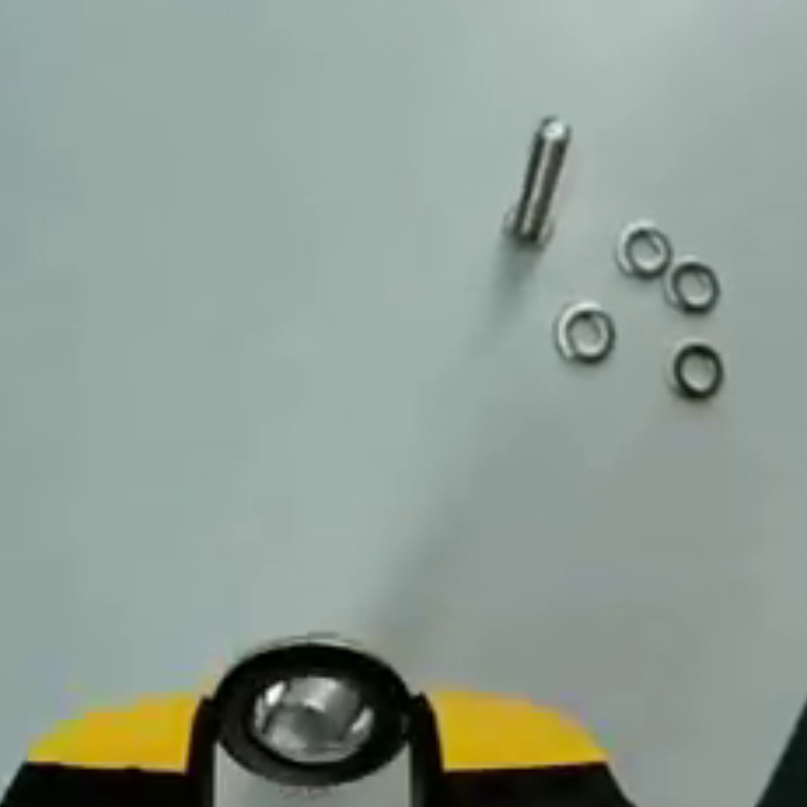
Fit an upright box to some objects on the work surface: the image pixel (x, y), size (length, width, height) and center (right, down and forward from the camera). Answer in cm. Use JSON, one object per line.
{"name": "silver metal bolt", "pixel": [529, 221], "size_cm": [1.2, 1.0, 6.1], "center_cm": [4.0, -6.0, 21.2]}

